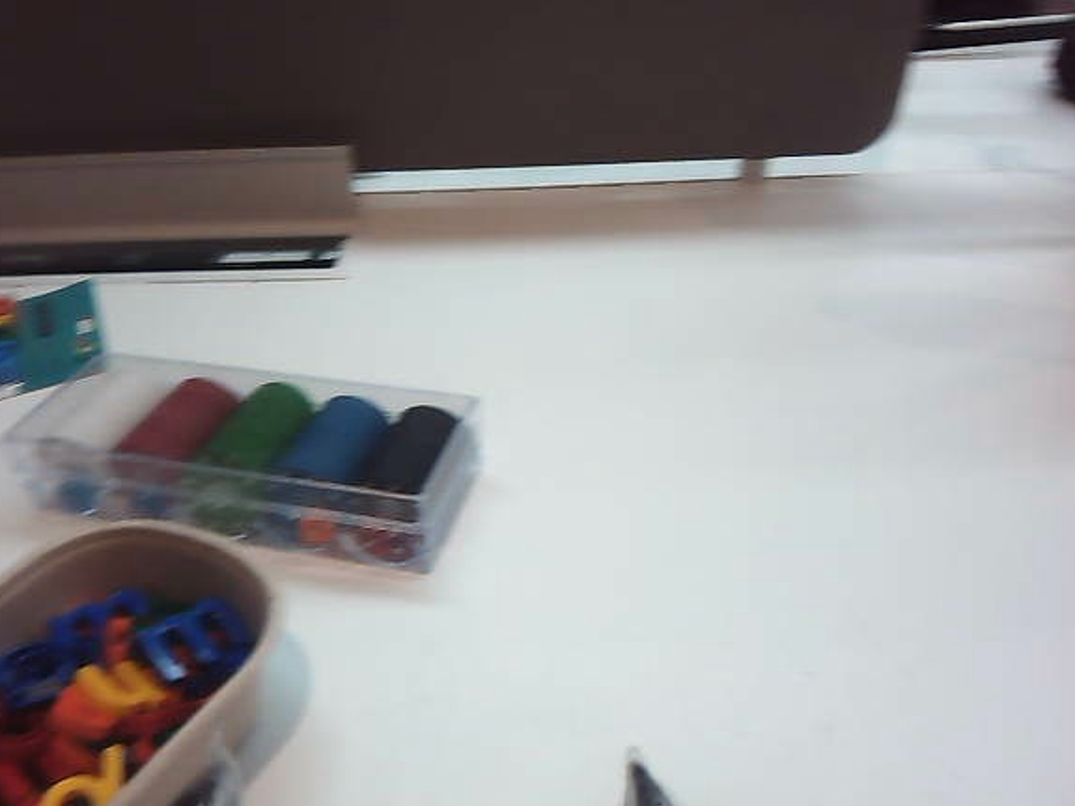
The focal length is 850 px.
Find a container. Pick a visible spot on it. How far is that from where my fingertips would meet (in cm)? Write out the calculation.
Where the fingertips would meet: at (426, 775), depth ≈ 9.6 cm
Container: at (60, 448), depth ≈ 38.7 cm
Forward = object depth - fingertip depth = 38.7 - 9.6 = 29.1 cm
Right of the fingertips ≈ -19.3 cm
Down from the fingertips ≈ -3.5 cm
Straight-line distance = √(forward² + right² + down²) = √(29.1² + (-19.3)² + (-3.5)²) = 35.1 cm
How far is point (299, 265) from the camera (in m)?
0.612
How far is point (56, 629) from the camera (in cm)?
30.5
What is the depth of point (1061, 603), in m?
0.336
